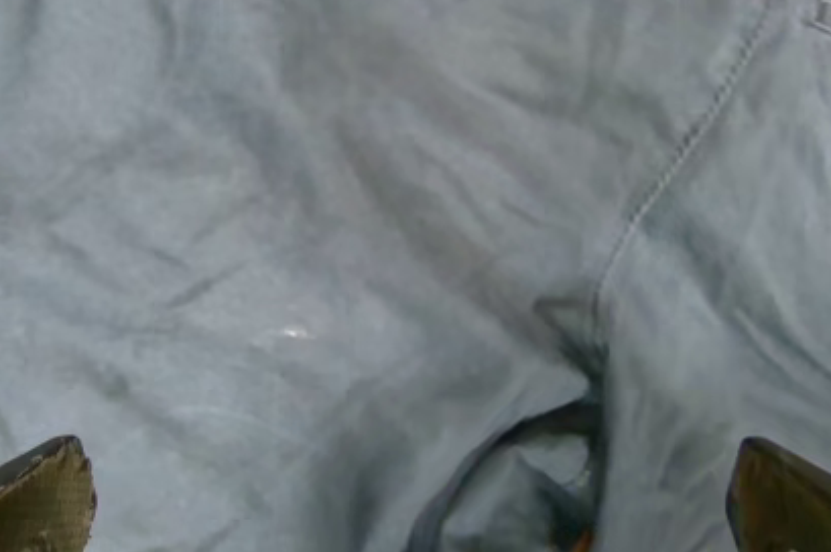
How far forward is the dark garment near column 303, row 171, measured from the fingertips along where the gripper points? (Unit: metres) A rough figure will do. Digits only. 0.14
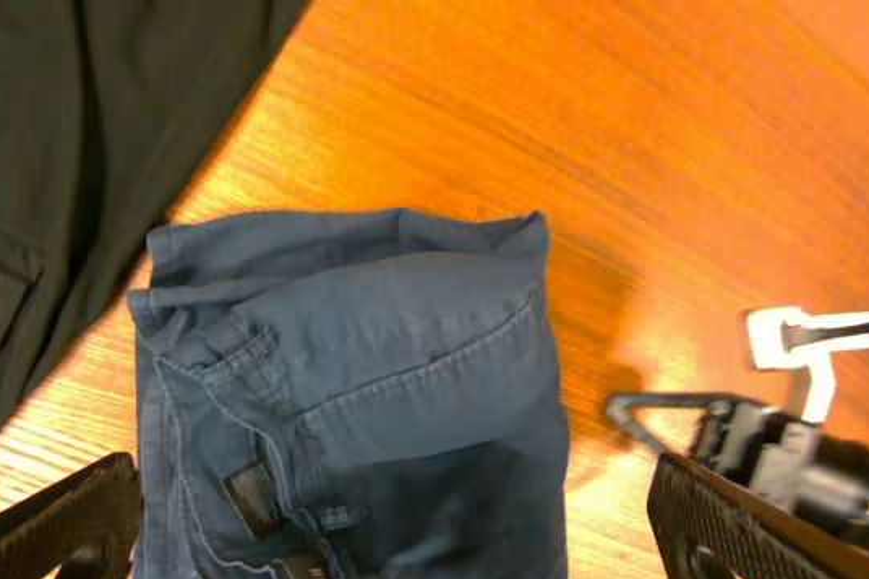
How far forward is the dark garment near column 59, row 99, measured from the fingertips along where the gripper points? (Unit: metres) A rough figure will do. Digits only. 0.21
